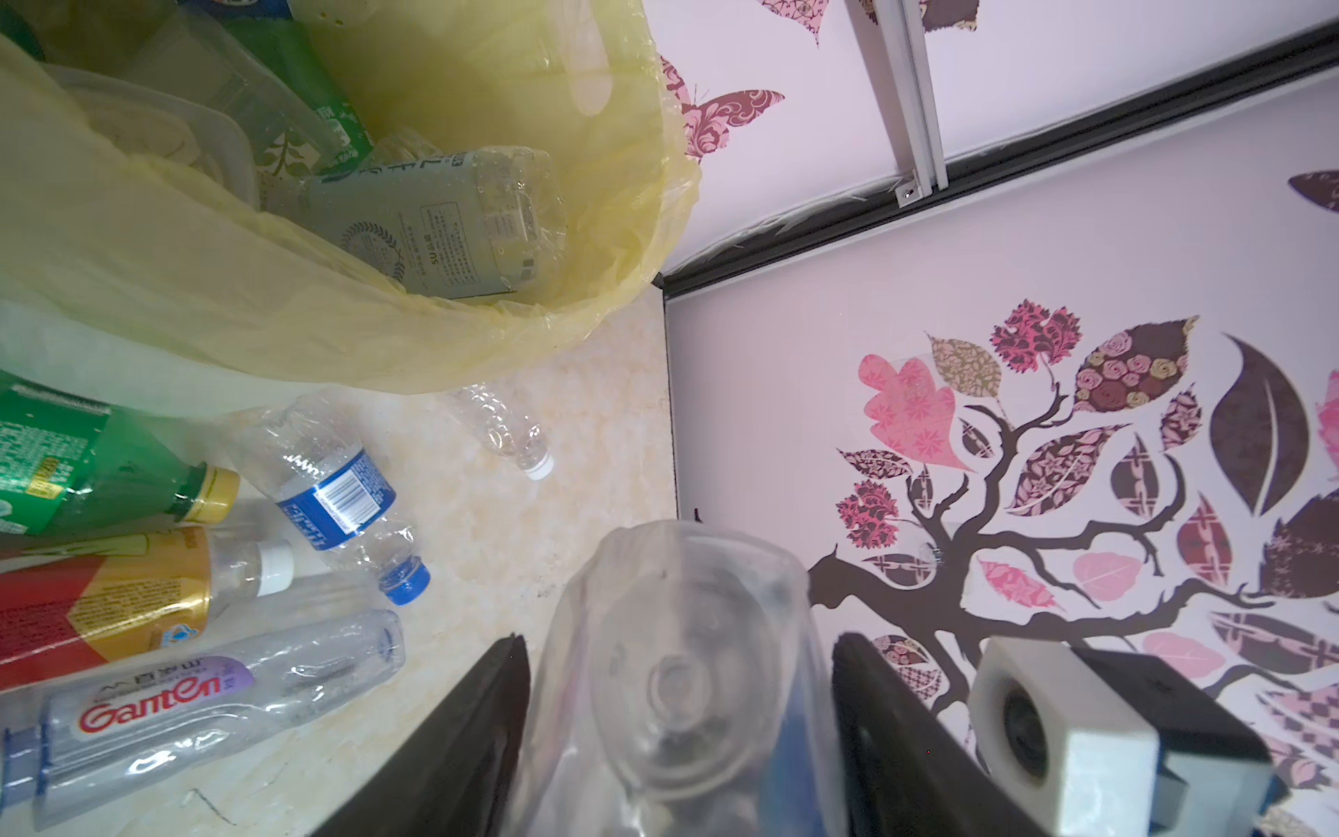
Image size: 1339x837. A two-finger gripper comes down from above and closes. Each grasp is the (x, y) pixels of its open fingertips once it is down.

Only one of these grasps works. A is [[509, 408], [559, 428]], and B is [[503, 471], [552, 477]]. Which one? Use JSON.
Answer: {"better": "B", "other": "misses"}

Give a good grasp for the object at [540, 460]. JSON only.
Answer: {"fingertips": [[521, 499], [538, 417]]}

